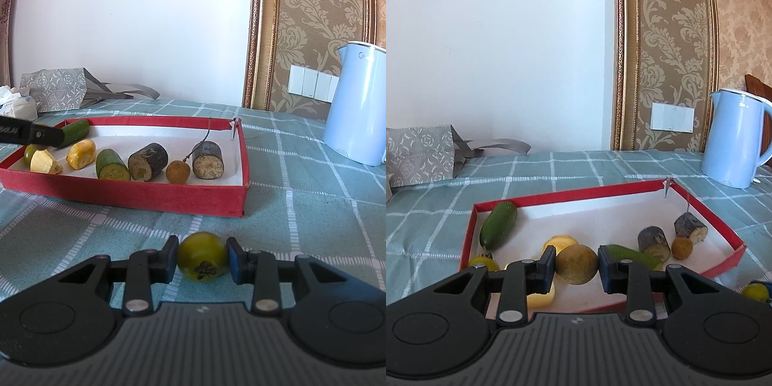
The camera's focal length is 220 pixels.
Which is farther out, the green tomato at column 201, row 256 or the point at column 370, row 265? Answer: Probably the point at column 370, row 265.
Checking: how far is the checked tablecloth at column 327, row 213 from my camera right now in millimeters? Answer: Its depth is about 210 mm.
Between the red tray at column 125, row 190 and the point at column 98, row 95, which is nearer the lens? Answer: It looks like the red tray at column 125, row 190 is nearer.
I need to know which of the point at column 117, row 20 and the point at column 179, row 265 is farther from the camera. Answer: The farther one is the point at column 117, row 20.
the depth at the point at column 297, row 236 in millimeters? Answer: It's 185 mm away.
